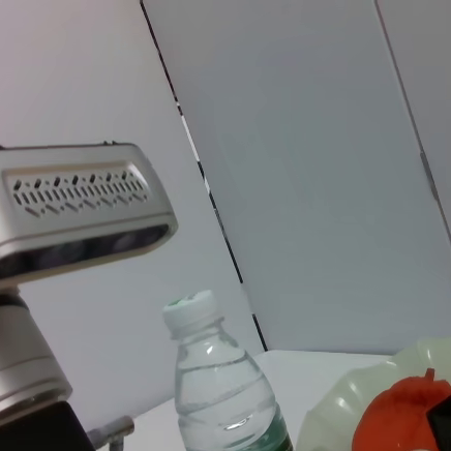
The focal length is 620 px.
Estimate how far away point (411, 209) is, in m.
0.621
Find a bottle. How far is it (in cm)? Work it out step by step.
Location: (233, 415)
Endpoints: (177, 420), (271, 388)
Apparent span = √((271 - 177)² + (420 - 388)²) = 99 px
Real span ≈ 5.6 cm
Distance = focal length · real span / apparent span = 620 · 5.6 / 99 = 35.1 cm
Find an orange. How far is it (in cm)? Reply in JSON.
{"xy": [398, 424], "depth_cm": 39.4}
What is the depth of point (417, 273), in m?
0.645
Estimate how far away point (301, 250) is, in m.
0.785
